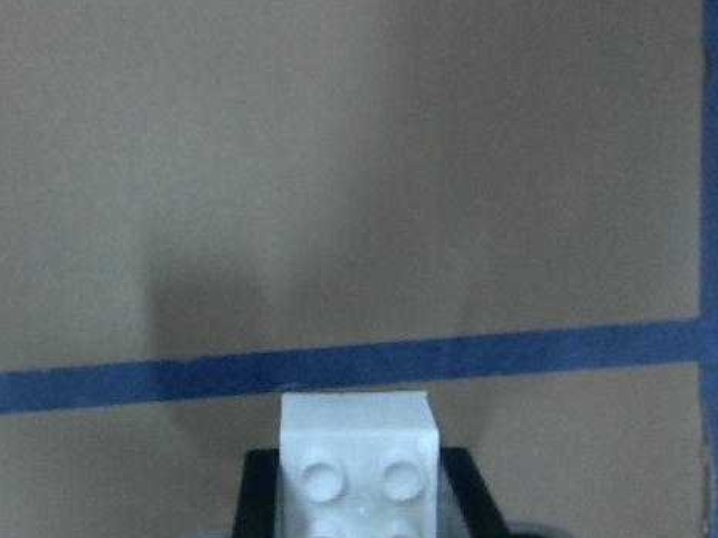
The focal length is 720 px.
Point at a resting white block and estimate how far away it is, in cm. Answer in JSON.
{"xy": [355, 450], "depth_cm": 14.0}
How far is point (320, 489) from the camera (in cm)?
13.8
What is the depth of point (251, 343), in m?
0.16
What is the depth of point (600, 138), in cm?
15.3
